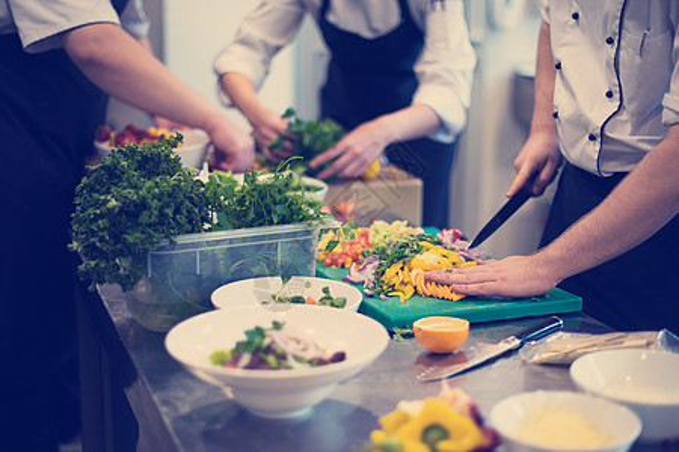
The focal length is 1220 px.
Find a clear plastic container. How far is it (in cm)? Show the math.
Pixel: (216, 268)
Endpoints: (127, 300), (320, 228)
Apparent span = √((320 − 127)² + (300 − 228)²) = 206 px
Actual span ≈ 30.1 cm
Depth = focal length × actual span ÷ apparent span = 1220 × 30.1 ÷ 206 = 178.3 cm
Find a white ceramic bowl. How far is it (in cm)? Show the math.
Pixel: (281, 380)
Endpoints: (171, 354), (384, 350)
Apparent span = √((384 − 171)² + (354 − 350)²) = 213 px
Actual span ≈ 26.3 cm
Depth = focal length × actual span ÷ apparent span = 1220 × 26.3 ÷ 213 = 150.6 cm
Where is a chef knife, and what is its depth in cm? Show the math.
Pixel: (491, 350)
Endpoints: (418, 378), (562, 321)
Apparent span = √((562 − 418)² + (378 − 321)²) = 155 px
Actual span ≈ 21.4 cm
Depth = focal length × actual span ÷ apparent span = 1220 × 21.4 ÷ 155 = 168.4 cm
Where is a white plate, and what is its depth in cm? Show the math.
Pixel: (291, 288)
Endpoints: (213, 293), (358, 290)
Apparent span = √((358 − 213)² + (293 − 290)²) = 145 px
Actual span ≈ 21.1 cm
Depth = focal length × actual span ÷ apparent span = 1220 × 21.1 ÷ 145 = 177.5 cm
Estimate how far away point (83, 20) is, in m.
2.307
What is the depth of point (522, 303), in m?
1.846
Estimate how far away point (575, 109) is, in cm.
209.3
